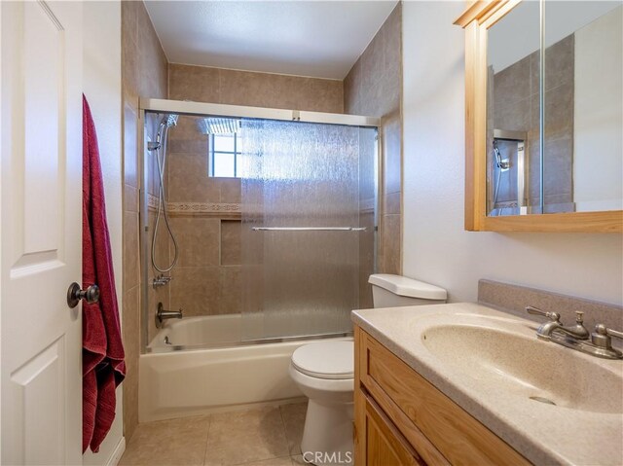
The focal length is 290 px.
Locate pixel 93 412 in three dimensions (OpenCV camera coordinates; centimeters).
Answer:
(-72, 60, 97)

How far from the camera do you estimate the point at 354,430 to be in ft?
3.24

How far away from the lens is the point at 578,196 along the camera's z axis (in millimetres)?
805

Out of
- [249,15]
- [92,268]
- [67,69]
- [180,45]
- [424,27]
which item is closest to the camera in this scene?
[67,69]

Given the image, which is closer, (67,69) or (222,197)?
(67,69)

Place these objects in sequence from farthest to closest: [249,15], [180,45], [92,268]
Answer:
[180,45], [249,15], [92,268]

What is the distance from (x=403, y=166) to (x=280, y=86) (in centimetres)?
148

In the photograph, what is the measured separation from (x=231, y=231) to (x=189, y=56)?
1405mm

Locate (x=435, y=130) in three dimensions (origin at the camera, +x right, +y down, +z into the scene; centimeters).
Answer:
(61, -50, 143)

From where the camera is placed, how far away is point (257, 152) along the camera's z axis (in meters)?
1.81

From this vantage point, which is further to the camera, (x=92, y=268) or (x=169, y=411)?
(x=169, y=411)

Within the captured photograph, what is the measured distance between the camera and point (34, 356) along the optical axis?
25.2 inches

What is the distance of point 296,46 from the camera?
7.08 feet

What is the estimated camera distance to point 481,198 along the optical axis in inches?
43.5

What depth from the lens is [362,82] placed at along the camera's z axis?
2268mm

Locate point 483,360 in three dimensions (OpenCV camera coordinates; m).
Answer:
(0.50, 0.37, 0.84)

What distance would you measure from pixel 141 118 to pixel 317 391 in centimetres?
173

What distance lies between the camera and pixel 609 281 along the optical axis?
753mm

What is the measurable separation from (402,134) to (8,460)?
1.92 metres

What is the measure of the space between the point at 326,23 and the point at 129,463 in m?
2.69

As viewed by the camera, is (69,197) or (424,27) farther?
(424,27)

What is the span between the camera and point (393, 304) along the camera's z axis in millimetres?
1475

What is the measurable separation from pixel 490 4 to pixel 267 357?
1.96 metres
